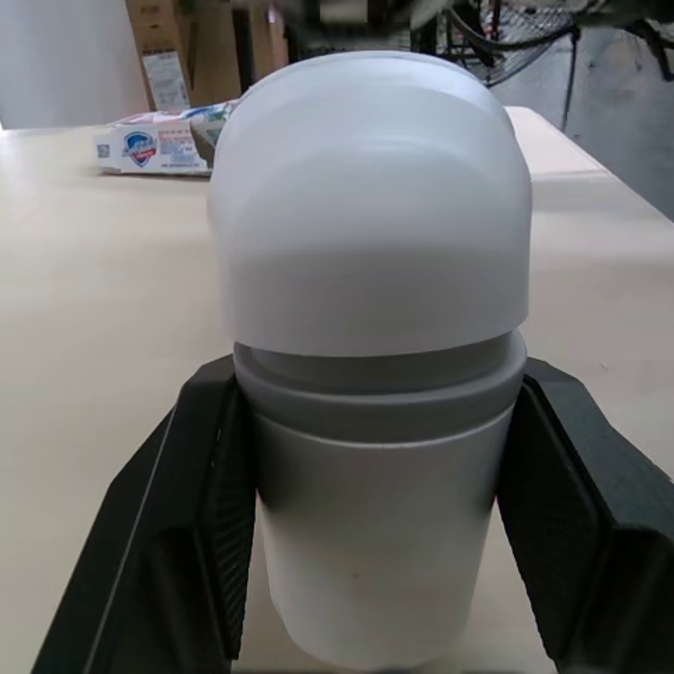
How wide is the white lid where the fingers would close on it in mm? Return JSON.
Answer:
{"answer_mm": 41}
